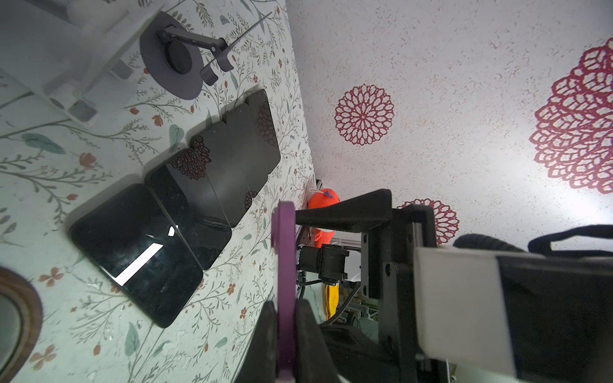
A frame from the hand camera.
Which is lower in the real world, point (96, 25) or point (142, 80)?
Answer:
Point (142, 80).
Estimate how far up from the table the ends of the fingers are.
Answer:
19.2 cm.
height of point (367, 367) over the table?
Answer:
22.2 cm.
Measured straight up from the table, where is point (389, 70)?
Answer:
23.1 cm.
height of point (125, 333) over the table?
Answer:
0.0 cm.
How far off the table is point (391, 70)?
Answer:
23.7 cm.
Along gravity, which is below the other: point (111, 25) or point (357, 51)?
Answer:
Point (111, 25).
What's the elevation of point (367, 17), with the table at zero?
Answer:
18.1 cm.
